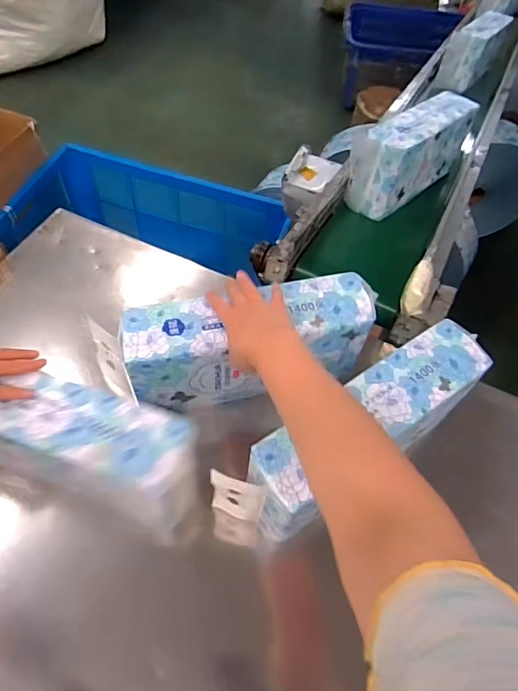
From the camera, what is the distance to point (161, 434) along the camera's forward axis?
1.816 feet

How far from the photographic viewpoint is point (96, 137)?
2.472 meters

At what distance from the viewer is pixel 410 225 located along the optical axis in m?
1.138

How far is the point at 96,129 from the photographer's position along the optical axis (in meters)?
2.524

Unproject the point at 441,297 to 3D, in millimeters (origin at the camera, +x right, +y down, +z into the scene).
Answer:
(324, -86, 847)

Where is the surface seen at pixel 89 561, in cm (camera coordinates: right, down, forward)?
(-32.4, 41.2, 92.7)

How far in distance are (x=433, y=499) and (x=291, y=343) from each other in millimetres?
203

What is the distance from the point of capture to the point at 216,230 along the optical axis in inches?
65.14

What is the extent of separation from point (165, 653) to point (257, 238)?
3.826 ft

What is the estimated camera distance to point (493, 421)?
75.8 cm

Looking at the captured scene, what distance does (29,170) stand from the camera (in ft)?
4.831

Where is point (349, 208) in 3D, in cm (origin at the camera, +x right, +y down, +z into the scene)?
(18.8, -28.5, 99.7)

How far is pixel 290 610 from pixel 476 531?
35.1 cm

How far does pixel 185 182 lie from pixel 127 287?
796 mm

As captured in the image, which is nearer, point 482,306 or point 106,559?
point 106,559

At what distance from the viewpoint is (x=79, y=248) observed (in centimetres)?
92.8

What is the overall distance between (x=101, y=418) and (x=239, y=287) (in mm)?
242

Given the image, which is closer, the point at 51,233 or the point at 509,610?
the point at 509,610

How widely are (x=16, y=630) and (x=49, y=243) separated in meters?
0.684

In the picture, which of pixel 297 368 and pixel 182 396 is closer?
pixel 297 368

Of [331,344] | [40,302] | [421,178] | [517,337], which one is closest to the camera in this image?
[331,344]

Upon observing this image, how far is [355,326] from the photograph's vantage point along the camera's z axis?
26.22 inches

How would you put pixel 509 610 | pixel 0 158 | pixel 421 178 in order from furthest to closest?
pixel 0 158 → pixel 421 178 → pixel 509 610
